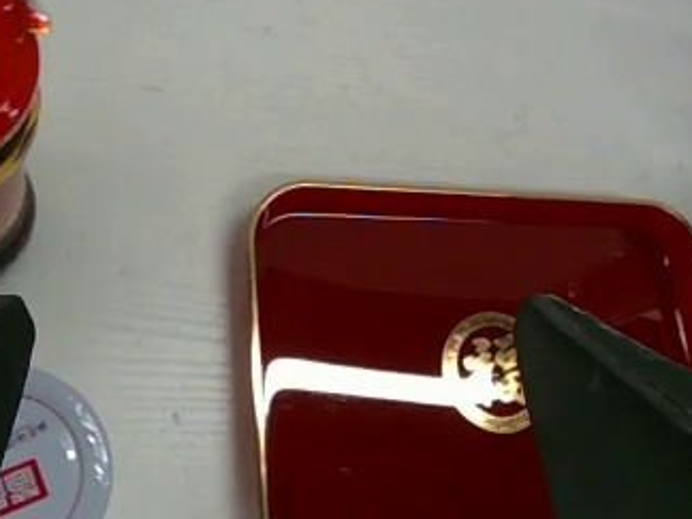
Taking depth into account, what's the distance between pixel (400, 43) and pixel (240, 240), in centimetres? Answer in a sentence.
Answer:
distance from pixel (400, 43) to pixel (240, 240) is roughly 14.3 cm
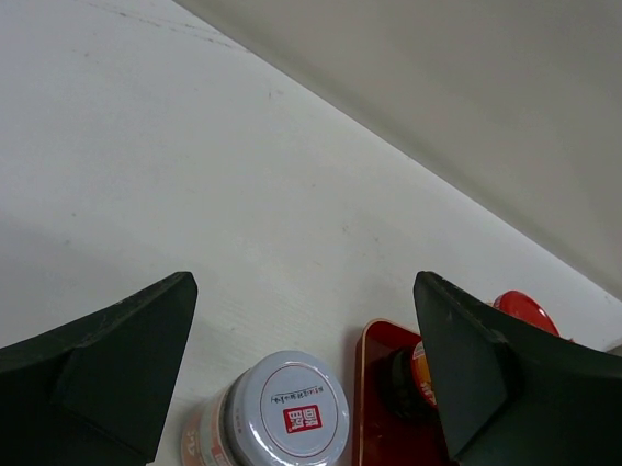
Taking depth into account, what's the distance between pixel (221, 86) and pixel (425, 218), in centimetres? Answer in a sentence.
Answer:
distance from pixel (221, 86) to pixel (425, 218) is roughly 29.9 cm
